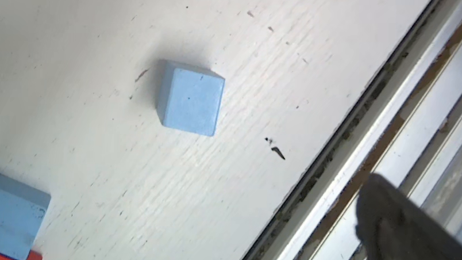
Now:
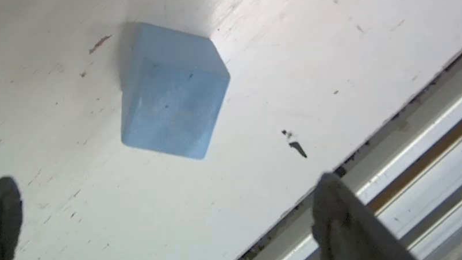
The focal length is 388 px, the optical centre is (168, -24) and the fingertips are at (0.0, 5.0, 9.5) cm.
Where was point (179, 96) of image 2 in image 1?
[195, 91]
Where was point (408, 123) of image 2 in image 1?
[351, 134]
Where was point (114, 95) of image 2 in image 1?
[150, 112]
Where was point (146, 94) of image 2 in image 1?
[175, 92]
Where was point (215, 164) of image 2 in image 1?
[221, 165]
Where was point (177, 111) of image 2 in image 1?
[195, 102]
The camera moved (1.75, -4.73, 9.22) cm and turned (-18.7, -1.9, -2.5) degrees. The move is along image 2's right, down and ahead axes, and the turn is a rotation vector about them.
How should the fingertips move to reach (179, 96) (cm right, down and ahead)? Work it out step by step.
Match in image 1: (195, 91)
Lens distortion: small
With the camera's turn undone = (195, 91) rotated by (18.7, 1.9, 2.5) degrees = (205, -37)
Shift in y = -37 - 96 = -133 px
Pixels from centre = -37 - (-24) = -13 px
Depth = (focal length * move down - pixels from centre * move ahead) / shift = (388 * (-4.73) - (-13) * 9.22) / (-133) = (-1835.24 - (-119.86)) / (-133) = -1715.38 / (-133) = 12.9 cm
Right of the camera: about 0.4 cm
Down from the camera: about 3.7 cm
From the fingertips = (right, down, depth) - fingertips = (0.4, 3.7, 12.9) - (0.0, 5.0, 9.5) = (0.4, -1.3, 3.4) cm
Between the fingers? no
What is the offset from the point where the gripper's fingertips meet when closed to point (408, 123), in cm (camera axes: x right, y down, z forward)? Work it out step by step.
Match in image 1: (351, 134)
Lens distortion: small
With the camera's turn undone = (351, 134) rotated by (18.7, 1.9, 2.5) degrees = (348, 8)
Shift in y = 8 - 123 = -115 px
Pixels from centre = 8 - (-24) = 32 px
Depth = (focal length * move down - pixels from centre * move ahead) / shift = (388 * (-4.73) - 32 * 9.22) / (-115) = (-1835.24 - 295.04) / (-115) = -2130.28 / (-115) = 18.5 cm
Right of the camera: about 11.4 cm
Down from the camera: about 6.6 cm
From the fingertips = (right, down, depth) - fingertips = (11.4, 6.6, 18.5) - (0.0, 5.0, 9.5) = (11.4, 1.6, 9.0) cm
Between the fingers? no
